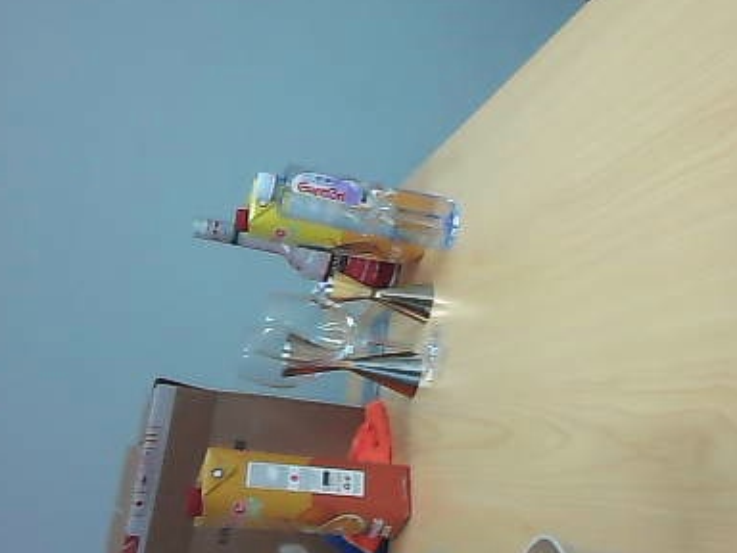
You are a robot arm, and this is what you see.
Input: Give the depth of the spot at (45, 340) relative to the camera.
1) 1.4 feet
2) 12.6 feet
3) 3.0 feet
4) 6.1 feet
Output: 4
Input: how far away is the spot at (156, 300) from the camera in this shot
1) 25.2 feet
2) 49.9 feet
3) 6.4 feet
4) 12.7 feet
Output: 3
Input: Estimate depth: the spot at (714, 171).
1) 0.5 feet
2) 0.3 feet
3) 1.0 feet
4) 1.7 feet
Output: 4
Input: What's the camera's distance to the spot at (471, 66)?
1) 7.7 feet
2) 4.3 feet
Output: 1
